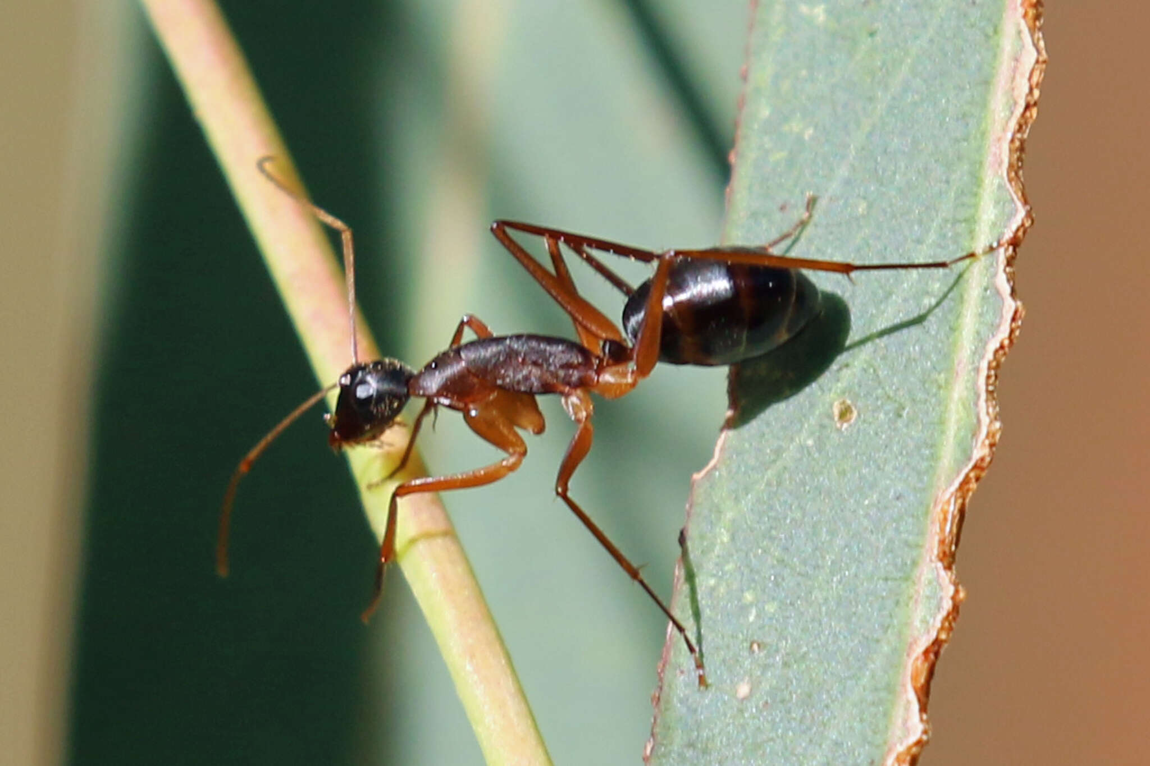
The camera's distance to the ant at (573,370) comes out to 36 millimetres.
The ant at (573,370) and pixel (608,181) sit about 6 millimetres from each other.
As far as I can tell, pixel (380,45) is 40 millimetres from the camera.
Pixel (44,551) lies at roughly 38 millimetres from the camera.
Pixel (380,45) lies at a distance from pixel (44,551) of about 15 millimetres.
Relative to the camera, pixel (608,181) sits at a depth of 40 millimetres.
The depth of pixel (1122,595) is 45 millimetres.
